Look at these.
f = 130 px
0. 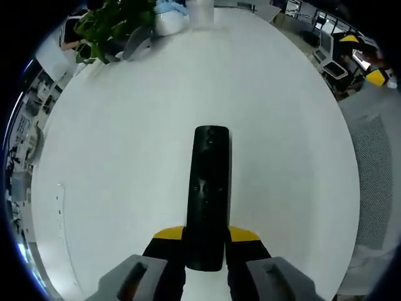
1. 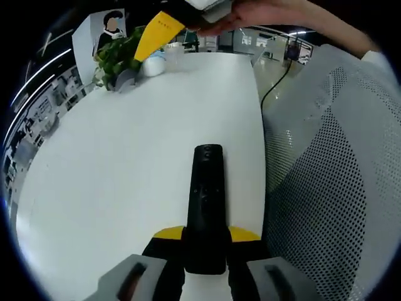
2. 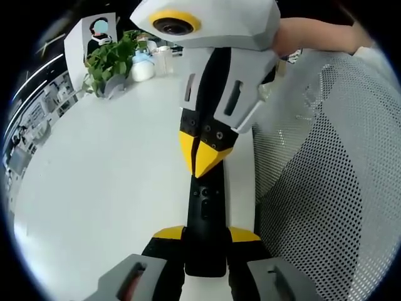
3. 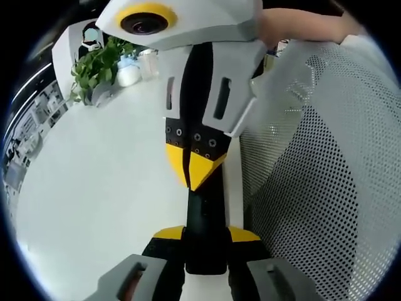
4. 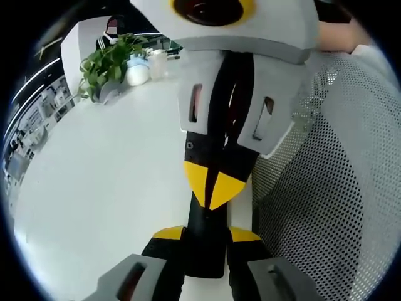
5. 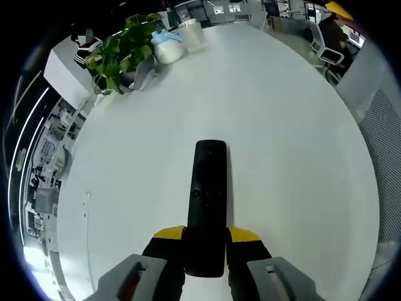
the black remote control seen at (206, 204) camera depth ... 0.122 m
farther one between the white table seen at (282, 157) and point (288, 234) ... the white table seen at (282, 157)
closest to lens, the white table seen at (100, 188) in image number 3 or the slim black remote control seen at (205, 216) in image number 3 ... the slim black remote control
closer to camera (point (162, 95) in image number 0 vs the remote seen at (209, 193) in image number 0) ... the remote seen at (209, 193) in image number 0
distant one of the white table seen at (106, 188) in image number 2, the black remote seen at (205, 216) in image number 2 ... the white table
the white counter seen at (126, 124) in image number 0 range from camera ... 0.170 m
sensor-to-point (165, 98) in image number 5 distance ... 0.275 m
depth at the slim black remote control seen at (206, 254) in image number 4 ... 0.099 m
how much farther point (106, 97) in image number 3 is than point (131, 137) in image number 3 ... 0.147 m
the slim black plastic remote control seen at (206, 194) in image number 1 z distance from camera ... 0.118 m
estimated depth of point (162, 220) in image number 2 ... 0.133 m
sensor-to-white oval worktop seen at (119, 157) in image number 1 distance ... 0.192 m
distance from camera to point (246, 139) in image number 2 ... 0.206 m
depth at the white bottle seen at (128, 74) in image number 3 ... 0.409 m
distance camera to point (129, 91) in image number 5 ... 0.372 m
